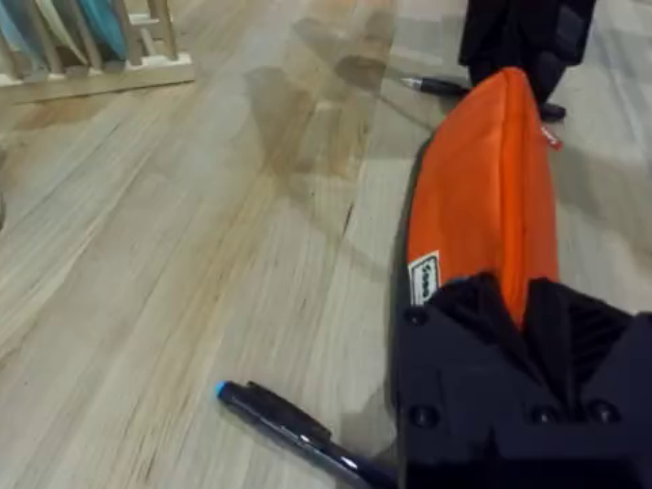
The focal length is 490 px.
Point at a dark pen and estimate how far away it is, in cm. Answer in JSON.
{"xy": [264, 409], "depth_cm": 22.5}
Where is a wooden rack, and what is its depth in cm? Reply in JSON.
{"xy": [159, 65], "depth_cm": 36.5}
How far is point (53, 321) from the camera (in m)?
0.246
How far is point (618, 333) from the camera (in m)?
0.128
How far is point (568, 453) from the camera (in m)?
0.087
